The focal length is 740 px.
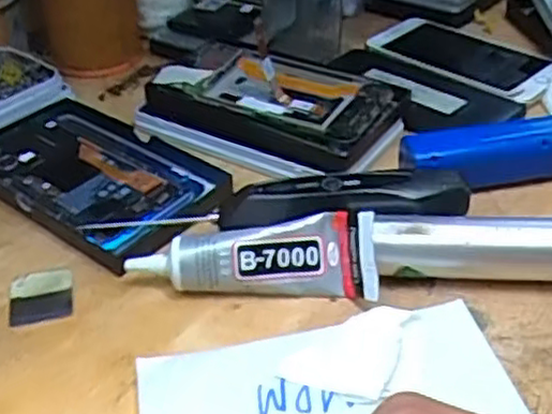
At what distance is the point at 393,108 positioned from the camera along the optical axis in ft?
1.76

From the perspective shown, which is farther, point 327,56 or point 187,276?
point 327,56

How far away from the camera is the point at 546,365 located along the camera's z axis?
37.1 cm

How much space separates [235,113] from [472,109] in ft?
0.60

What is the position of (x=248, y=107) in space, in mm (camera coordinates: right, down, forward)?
(-19, -69, 513)

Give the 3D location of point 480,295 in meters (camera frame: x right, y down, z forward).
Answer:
(0.110, 0.047, 0.408)

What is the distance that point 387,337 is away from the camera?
36.8 cm

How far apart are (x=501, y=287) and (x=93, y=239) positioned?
23.3 cm

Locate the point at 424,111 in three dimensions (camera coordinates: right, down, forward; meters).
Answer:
(0.110, -0.071, 0.551)

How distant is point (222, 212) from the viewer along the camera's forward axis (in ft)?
1.45

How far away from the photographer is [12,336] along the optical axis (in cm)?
39.4

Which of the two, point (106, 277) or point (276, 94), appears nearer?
point (106, 277)

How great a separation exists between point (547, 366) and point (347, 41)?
14.96 inches

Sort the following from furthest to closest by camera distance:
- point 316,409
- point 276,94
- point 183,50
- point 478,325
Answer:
point 183,50, point 276,94, point 478,325, point 316,409

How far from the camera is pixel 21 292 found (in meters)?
0.42

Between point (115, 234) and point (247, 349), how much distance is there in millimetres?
115

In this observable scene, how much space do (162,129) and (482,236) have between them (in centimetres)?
25.0

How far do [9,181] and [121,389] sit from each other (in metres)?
0.19

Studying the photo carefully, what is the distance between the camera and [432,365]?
0.36 metres

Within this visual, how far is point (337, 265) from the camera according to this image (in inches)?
16.11

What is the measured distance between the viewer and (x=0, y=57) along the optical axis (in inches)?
23.84

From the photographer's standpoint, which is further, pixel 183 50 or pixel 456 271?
pixel 183 50

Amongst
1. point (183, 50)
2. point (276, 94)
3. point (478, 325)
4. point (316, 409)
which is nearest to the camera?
point (316, 409)
